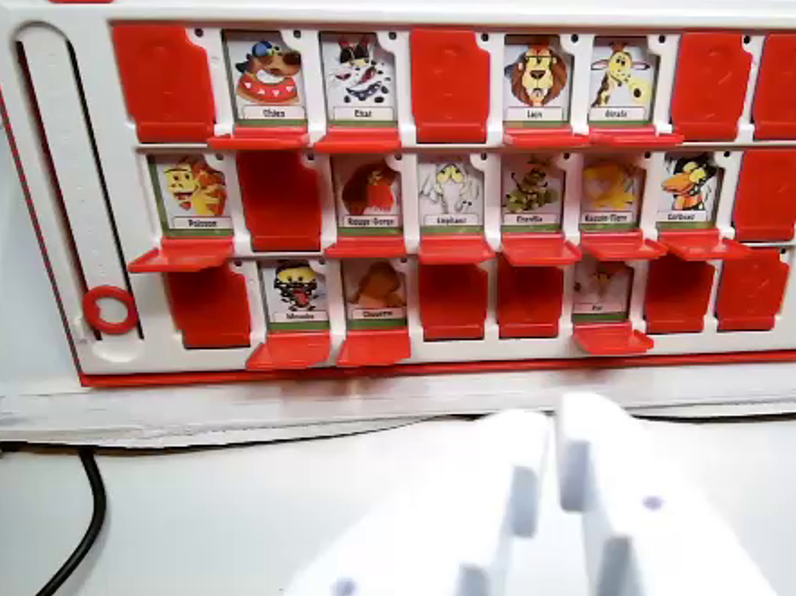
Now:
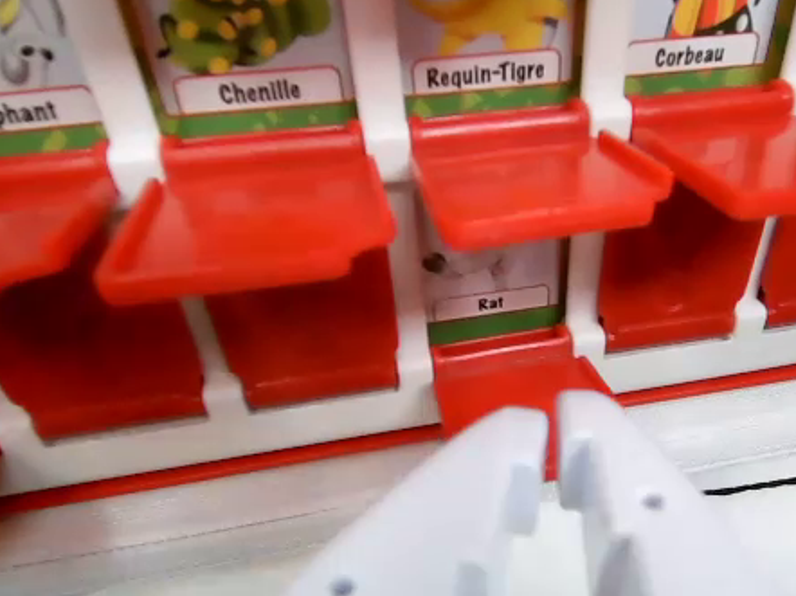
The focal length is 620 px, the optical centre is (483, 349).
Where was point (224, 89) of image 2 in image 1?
[518, 217]
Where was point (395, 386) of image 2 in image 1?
[556, 335]
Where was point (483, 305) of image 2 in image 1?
[593, 308]
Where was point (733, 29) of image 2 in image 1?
[697, 208]
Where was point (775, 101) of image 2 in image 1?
[713, 234]
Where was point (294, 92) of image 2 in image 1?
[540, 220]
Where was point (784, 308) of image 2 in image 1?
[726, 321]
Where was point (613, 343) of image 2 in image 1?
[649, 327]
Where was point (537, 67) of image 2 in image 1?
[624, 217]
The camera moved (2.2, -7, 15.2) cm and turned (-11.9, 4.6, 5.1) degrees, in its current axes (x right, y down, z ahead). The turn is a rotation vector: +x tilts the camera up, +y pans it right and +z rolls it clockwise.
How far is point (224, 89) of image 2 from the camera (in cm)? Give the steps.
Same point in image 1: (518, 217)
Lens distortion: small
With the camera's turn undone = (518, 217) rotated by (11.9, -4.6, -5.1) degrees = (450, 74)
Shift in x = 450 - 224 = 226 px
Pixels from centre = 450 - 483 = -33 px
Depth = (focal length · move right - pixels from centre · move ahead) / shift = (620 · 2.2 - (-33) · 15.2) / 226 = (1364 - (-501.6)) / 226 = 1865.6 / 226 = 8.3 cm
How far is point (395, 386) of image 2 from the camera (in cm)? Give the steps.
Same point in image 1: (556, 335)
Lens distortion: small
With the camera's turn undone = (556, 335) rotated by (11.9, -4.6, -5.1) degrees = (500, 200)
Shift in y = 200 - 386 = -186 px
Pixels from centre = 200 - 349 = -149 px
Depth = (focal length · move down - pixels from centre · move ahead) / shift = (620 · (-7) - (-149) · 15.2) / (-186) = (-4340 - (-2264.8)) / (-186) = -2075.2 / (-186) = 11.2 cm
